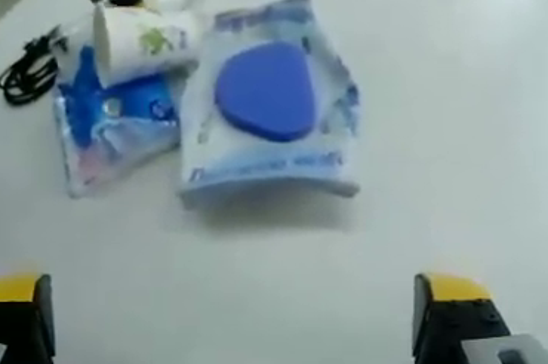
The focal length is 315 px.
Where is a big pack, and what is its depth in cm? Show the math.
Location: (268, 97)
Endpoints: (181, 103), (357, 95)
Apparent size = sqrt((357 - 181)**2 + (103 - 95)**2) = 176 px
True size ~ 13.2 cm
Depth = focal length * true size / apparent size = 315 * 13.2 / 176 = 23.6 cm
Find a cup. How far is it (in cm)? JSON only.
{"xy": [143, 39], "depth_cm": 22.5}
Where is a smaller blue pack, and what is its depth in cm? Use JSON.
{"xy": [113, 126], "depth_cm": 20.2}
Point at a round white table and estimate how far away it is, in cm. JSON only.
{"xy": [491, 59], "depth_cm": 23.6}
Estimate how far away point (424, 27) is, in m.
0.277
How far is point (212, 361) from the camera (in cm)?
14.2
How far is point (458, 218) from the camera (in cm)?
16.1
